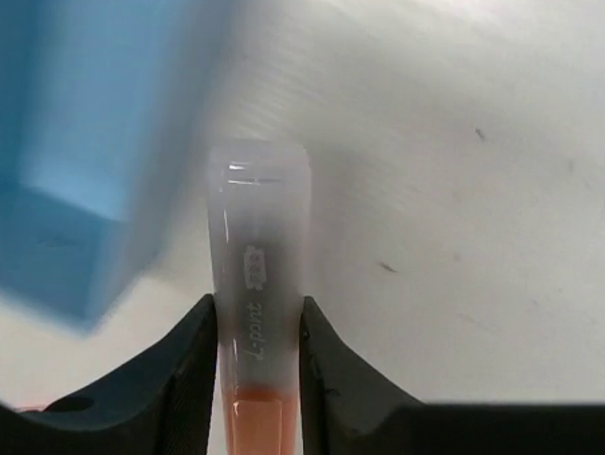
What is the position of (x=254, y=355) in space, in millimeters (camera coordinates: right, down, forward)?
(-13, 35, 142)

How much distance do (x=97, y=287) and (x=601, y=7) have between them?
0.20 meters

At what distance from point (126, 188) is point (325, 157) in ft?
0.29

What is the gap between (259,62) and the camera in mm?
208

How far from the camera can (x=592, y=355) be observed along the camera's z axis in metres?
0.24

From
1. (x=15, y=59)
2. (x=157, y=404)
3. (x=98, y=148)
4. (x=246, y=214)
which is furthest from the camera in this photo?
(x=98, y=148)

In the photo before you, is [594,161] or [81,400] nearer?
[81,400]

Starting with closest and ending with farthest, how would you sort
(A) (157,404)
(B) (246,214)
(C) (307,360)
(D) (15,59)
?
(A) (157,404) < (C) (307,360) < (B) (246,214) < (D) (15,59)

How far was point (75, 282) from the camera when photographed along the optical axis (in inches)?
7.65

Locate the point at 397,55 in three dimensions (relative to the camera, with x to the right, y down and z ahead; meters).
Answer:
(0.036, -0.064, 0.201)

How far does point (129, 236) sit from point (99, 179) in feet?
0.10

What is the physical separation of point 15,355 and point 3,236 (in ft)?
0.38

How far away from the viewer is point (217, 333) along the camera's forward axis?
0.14 m

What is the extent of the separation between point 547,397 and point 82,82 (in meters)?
0.26

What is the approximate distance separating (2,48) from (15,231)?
6.9 cm

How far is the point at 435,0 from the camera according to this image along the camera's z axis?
19.3cm

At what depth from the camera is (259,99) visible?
21.4cm

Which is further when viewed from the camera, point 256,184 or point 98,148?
point 98,148

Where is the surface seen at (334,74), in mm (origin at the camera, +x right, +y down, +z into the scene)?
(12, -59, 207)

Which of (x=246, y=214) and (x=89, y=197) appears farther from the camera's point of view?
(x=89, y=197)

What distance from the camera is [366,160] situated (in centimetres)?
21.8

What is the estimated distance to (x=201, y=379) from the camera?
11.1 cm

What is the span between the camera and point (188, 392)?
0.09m
